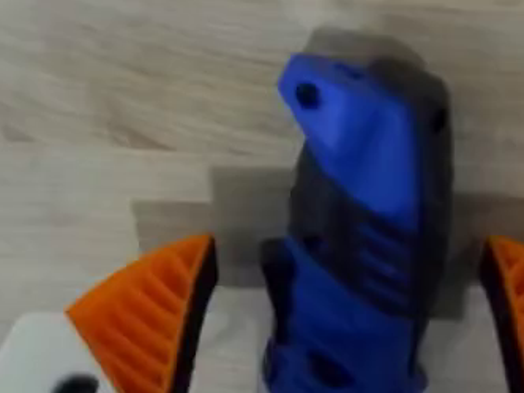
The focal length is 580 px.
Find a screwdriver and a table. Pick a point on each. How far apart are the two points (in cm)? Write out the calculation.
Screwdriver: pixel (357, 270), depth ≈ 16.6 cm
Table: pixel (11, 65), depth ≈ 18.4 cm
Difference across the image ≈ 12.7 cm
Depth difference = 18.4 - 16.6 = 1.8 cm
Distance = √(difference across the image² + depth difference²) = √(12.7² + 1.8²) = 12.8 cm
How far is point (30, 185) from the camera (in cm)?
20.3
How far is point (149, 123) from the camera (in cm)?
19.0
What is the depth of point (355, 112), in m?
0.17
